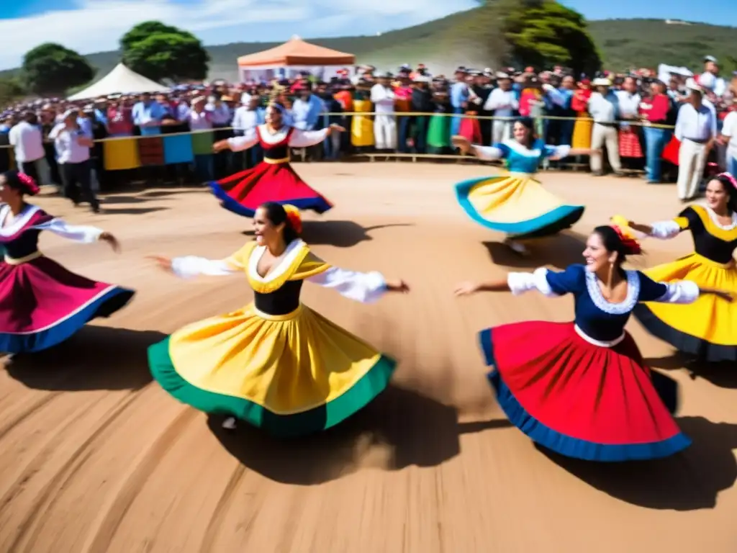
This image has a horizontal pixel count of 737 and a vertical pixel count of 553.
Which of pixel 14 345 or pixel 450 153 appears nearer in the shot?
pixel 14 345

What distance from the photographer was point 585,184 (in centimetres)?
1309

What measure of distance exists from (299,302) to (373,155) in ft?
38.8

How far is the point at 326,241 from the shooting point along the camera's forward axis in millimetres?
9008

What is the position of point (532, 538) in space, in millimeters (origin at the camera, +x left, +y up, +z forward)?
(-854, -1368, 3684)

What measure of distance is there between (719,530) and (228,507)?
2.64 metres

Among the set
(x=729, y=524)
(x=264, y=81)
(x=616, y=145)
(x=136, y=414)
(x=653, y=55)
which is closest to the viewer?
(x=729, y=524)

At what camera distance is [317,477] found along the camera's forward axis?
13.6 ft

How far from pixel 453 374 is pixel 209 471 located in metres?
2.07

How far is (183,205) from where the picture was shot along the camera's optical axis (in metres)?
11.5

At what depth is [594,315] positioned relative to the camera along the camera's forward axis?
4129 mm

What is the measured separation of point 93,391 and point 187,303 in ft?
5.71

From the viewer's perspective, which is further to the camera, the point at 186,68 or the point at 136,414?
the point at 186,68

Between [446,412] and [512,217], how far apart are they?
3520 mm

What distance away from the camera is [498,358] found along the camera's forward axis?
4.38m

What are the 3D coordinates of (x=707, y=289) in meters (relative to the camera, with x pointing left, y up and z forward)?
(-2.17, -0.09, 4.54)

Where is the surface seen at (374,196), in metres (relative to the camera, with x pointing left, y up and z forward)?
(-0.10, 1.34, 11.84)

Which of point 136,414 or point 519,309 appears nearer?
point 136,414

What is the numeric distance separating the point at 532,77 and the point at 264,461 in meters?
13.5

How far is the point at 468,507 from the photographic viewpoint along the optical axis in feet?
12.8

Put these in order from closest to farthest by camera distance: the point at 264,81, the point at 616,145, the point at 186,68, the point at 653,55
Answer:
the point at 616,145 < the point at 264,81 < the point at 653,55 < the point at 186,68

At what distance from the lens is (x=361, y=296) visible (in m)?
4.39

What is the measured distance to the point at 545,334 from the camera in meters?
4.36
